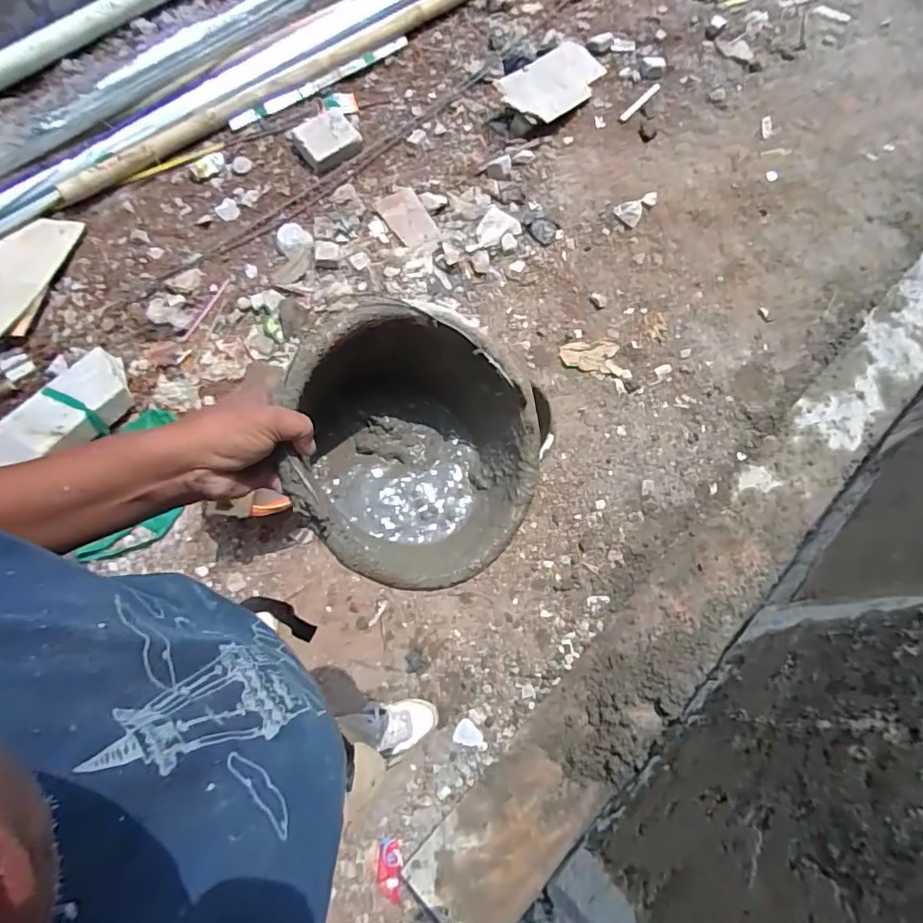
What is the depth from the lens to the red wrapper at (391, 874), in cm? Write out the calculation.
Opposite edges: (393, 838), (390, 901)
Real size across the line of sight ≈ 14.6 cm
Size in pixels = √((393 − 390)² + (901 − 838)²) = 63 px
Focal length ≈ 550 px
Depth = focal length × real size ÷ size in pixels = 550 × 14.6 ÷ 63 = 127.5 cm
